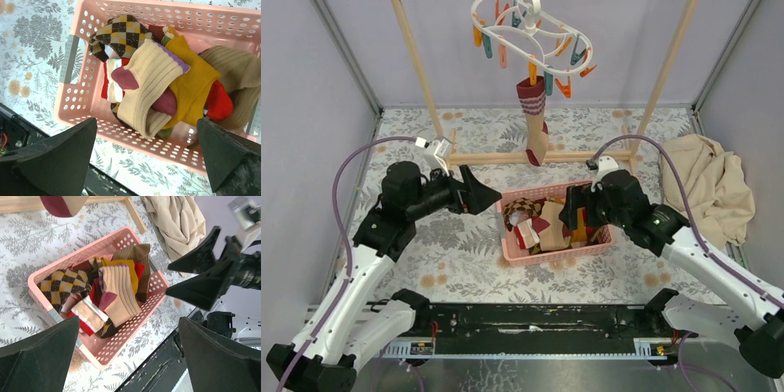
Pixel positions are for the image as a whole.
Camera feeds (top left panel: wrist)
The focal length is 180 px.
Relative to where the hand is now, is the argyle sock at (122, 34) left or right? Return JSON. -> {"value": "left"}
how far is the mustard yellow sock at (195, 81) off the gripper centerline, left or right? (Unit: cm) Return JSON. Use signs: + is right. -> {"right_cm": 6}
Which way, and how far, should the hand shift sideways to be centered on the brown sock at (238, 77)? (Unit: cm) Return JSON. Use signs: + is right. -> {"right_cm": 12}
